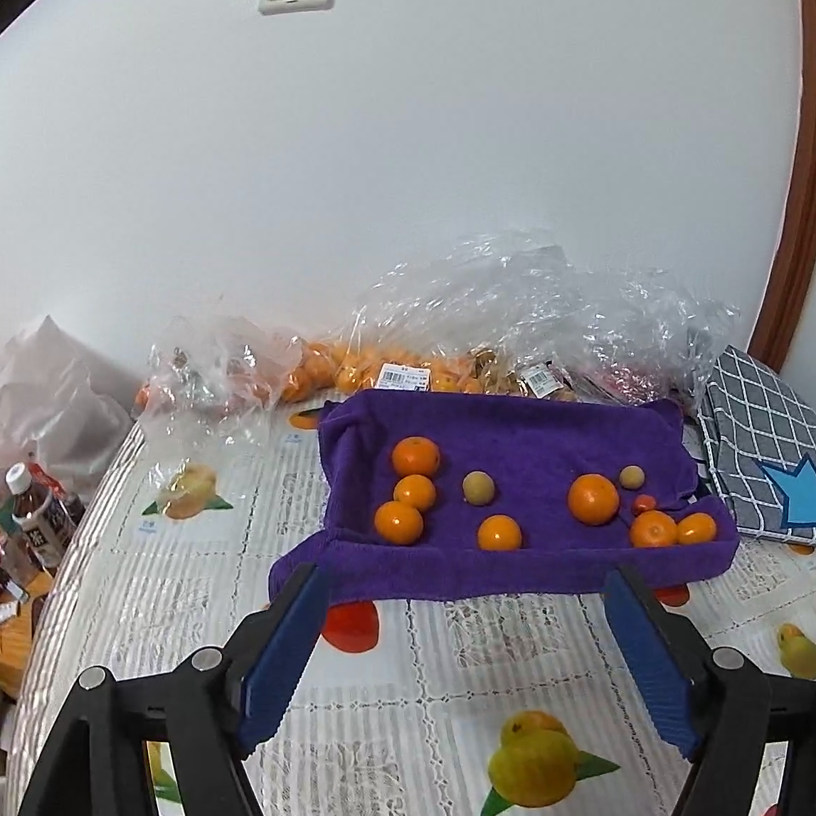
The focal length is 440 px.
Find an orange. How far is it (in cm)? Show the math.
Pixel: (595, 499)
Edge pixels: (582, 522), (605, 476)
Span in pixels = √((605 − 582)² + (522 − 476)²) = 51 px
Physical span ≈ 4.3 cm
Distance from the camera = focal length × physical span / span in pixels = 440 × 4.3 / 51 = 37.1 cm
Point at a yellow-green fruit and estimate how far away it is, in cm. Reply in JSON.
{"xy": [531, 771], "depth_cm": 19.7}
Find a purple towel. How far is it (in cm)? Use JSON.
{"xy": [531, 444], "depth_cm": 44.4}
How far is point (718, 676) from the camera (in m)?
0.066
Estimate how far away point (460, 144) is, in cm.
43.6
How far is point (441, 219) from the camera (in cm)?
49.0
